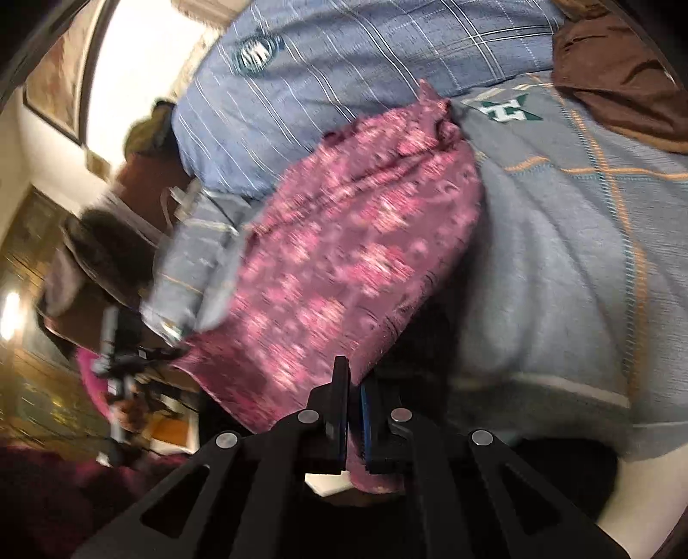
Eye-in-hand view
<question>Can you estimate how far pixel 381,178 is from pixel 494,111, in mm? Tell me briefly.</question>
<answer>~171 mm</answer>
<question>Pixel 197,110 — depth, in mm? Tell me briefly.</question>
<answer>529 mm.</answer>
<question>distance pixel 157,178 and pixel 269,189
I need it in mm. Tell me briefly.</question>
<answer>~467 mm</answer>
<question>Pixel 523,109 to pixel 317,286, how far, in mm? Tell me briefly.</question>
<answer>Around 312 mm, point to point.</answer>
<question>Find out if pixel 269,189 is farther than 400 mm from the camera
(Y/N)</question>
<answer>Y</answer>
